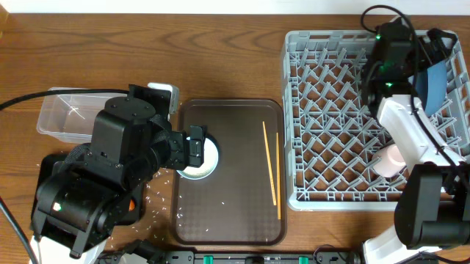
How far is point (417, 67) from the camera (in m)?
0.699
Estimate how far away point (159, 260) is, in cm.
70.0
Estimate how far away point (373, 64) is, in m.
0.655
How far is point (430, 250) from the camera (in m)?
0.513
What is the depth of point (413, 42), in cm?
68.7
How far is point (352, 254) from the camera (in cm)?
71.3
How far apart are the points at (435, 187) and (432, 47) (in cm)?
36.2
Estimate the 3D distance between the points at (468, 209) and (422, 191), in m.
0.069
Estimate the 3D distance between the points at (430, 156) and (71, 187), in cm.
46.6
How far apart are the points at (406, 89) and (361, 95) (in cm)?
8.0
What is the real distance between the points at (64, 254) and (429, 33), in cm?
73.5
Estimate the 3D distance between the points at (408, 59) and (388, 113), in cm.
17.8
